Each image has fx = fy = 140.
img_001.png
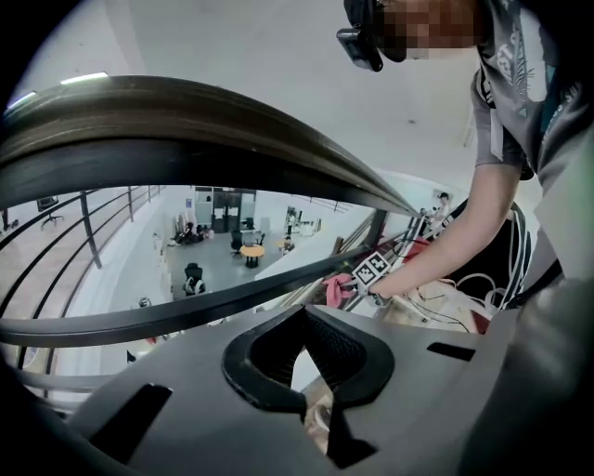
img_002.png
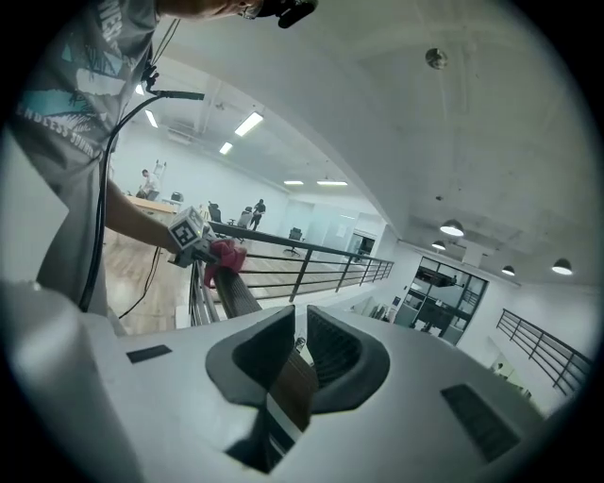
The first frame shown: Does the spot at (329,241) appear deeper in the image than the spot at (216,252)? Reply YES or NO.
NO
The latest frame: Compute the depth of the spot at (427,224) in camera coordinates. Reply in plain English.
Roughly 5.39m.
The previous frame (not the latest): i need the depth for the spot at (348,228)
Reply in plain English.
3.69m from the camera.
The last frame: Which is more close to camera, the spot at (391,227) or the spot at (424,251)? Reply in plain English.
The spot at (391,227), I think.
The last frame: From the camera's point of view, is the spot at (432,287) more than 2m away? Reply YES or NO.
YES
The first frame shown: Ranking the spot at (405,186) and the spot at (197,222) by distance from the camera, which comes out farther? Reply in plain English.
I think the spot at (197,222).
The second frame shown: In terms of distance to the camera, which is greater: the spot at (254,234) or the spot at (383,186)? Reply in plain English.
The spot at (383,186) is further.
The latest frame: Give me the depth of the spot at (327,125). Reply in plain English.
Its depth is about 1.33m.
